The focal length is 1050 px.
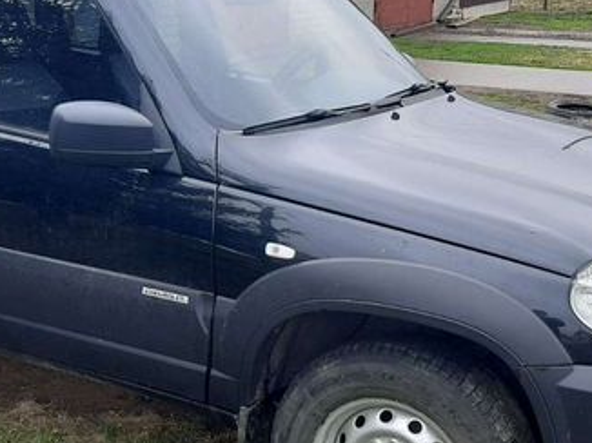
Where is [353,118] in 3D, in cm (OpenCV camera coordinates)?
(20, -36, 373)

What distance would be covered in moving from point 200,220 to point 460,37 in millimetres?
18079

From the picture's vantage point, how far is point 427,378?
10.0 ft

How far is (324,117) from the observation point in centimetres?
368

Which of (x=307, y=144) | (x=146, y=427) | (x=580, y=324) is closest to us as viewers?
(x=580, y=324)

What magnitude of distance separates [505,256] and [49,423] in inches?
91.6

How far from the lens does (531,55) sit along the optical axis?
17.2 m

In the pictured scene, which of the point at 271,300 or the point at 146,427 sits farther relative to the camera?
the point at 146,427

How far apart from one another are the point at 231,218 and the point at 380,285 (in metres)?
0.54

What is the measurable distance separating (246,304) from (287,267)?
0.20 m

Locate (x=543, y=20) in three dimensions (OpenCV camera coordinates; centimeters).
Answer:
(545, -441, 2395)

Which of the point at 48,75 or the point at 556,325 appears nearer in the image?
the point at 556,325

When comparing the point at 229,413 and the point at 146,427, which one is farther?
the point at 146,427

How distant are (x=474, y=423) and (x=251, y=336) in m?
0.74

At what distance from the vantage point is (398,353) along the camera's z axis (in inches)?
123

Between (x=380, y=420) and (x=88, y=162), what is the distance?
47.9 inches

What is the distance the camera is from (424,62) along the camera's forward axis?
16601 mm

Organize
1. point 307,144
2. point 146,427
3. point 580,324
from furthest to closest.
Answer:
point 146,427, point 307,144, point 580,324

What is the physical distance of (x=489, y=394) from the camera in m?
3.05

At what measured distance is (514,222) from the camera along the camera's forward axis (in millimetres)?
3035

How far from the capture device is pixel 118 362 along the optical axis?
3.62 metres

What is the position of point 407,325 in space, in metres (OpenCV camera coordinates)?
(0.34, 0.32, 3.21)

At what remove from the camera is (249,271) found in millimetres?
3272
